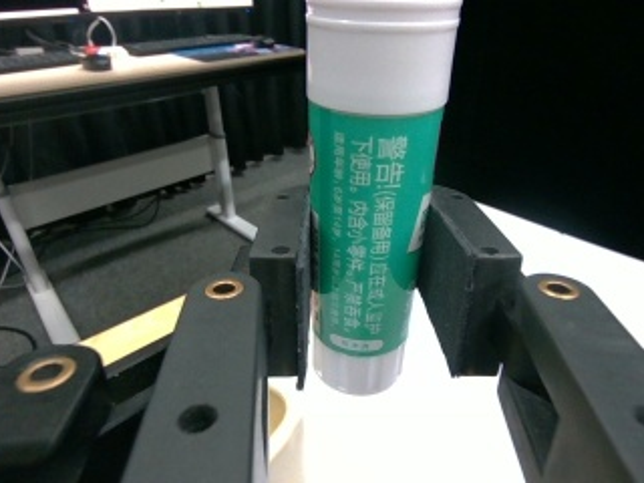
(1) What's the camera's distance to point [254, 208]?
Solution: ~2064 millimeters.
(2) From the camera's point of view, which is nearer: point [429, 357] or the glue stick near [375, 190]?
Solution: The glue stick near [375, 190].
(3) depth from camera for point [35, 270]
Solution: ~1455 millimeters.
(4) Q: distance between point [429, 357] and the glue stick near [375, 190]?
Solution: ~292 millimeters.
